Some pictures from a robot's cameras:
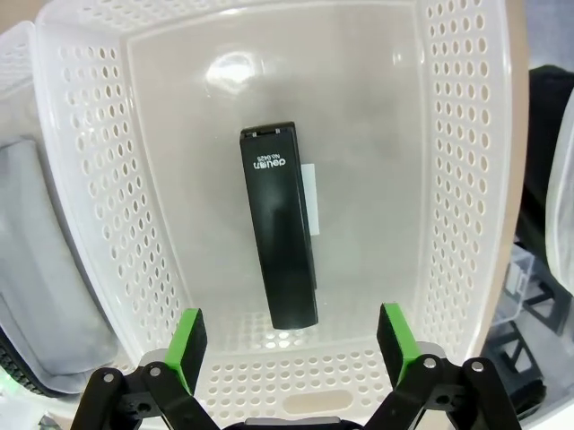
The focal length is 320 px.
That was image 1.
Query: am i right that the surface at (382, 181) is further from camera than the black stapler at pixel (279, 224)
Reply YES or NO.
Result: YES
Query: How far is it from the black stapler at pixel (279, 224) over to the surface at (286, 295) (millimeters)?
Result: 42 mm
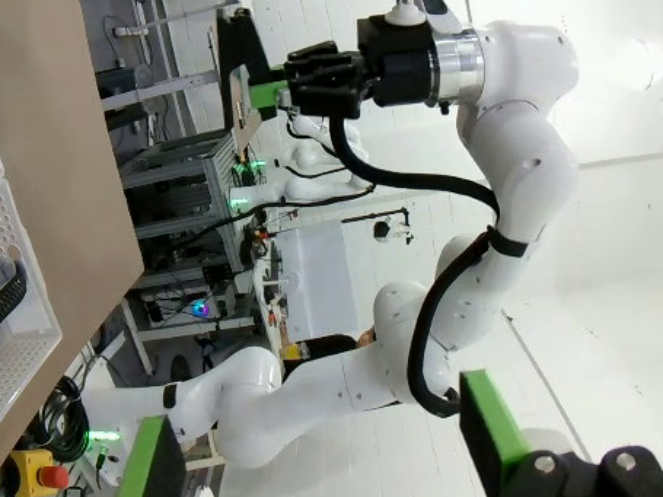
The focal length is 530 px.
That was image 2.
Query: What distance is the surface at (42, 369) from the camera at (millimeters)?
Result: 645 mm
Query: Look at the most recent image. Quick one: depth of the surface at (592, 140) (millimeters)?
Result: 3801 mm
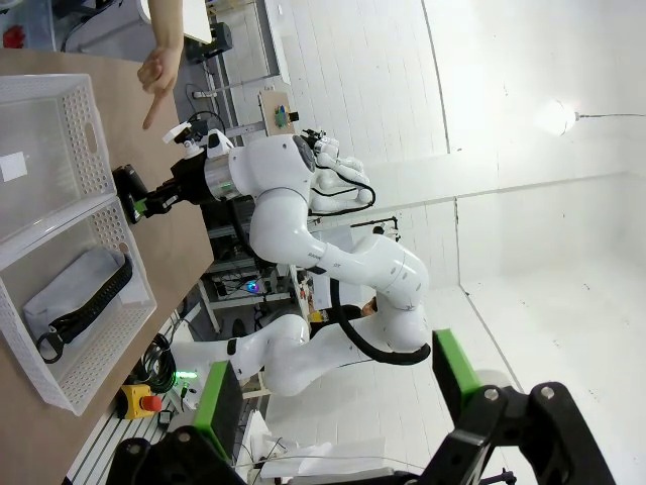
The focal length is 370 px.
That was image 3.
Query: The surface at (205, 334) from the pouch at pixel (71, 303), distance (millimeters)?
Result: 2532 mm
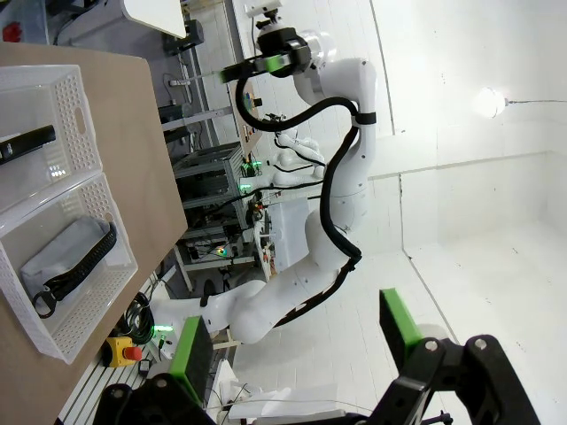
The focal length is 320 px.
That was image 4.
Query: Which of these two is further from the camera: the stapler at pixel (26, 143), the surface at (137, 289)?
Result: The surface at (137, 289)
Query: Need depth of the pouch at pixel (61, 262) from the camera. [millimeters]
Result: 433 mm
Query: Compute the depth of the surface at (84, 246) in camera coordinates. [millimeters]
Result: 500 mm
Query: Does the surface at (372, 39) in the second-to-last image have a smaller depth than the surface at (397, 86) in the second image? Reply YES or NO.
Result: NO
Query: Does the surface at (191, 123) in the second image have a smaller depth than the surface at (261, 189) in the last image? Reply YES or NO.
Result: NO
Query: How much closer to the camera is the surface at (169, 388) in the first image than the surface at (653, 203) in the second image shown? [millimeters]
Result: 3837 mm
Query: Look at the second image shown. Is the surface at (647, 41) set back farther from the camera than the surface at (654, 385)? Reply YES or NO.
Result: YES
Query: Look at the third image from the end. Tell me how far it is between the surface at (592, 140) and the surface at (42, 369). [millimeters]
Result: 4136 mm
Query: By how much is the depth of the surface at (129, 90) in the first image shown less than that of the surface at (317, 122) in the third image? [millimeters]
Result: 3577 mm
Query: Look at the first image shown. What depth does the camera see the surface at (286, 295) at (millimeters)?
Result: 181 mm
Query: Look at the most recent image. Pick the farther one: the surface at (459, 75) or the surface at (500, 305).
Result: The surface at (459, 75)
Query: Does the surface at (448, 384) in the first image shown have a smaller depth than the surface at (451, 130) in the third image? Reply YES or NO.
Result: YES
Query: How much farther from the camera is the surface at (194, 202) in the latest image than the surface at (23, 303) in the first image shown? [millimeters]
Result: 2390 mm
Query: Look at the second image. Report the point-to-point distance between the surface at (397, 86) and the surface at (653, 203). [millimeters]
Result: 4355 mm
